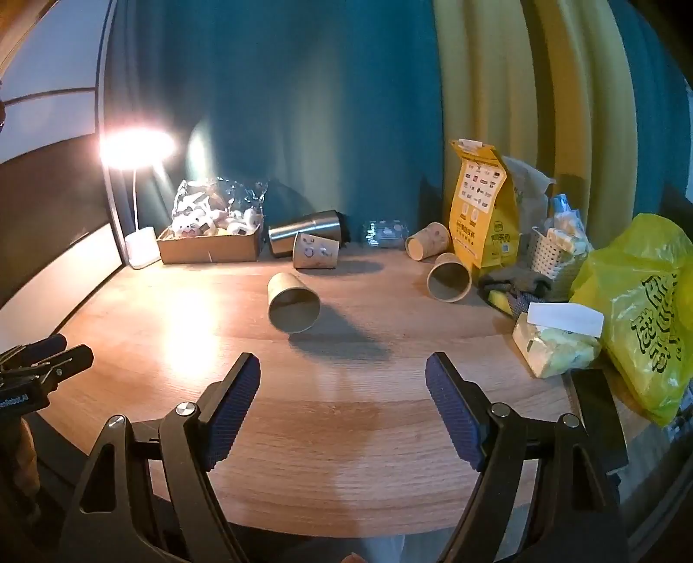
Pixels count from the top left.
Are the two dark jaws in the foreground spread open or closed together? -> They are spread open, with a wide gap between them.
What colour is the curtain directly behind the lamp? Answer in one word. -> Teal
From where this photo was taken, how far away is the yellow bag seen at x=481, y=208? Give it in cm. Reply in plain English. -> Its depth is about 41.6 cm.
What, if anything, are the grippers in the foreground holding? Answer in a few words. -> Nothing
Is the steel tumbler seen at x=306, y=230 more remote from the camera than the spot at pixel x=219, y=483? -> Yes.
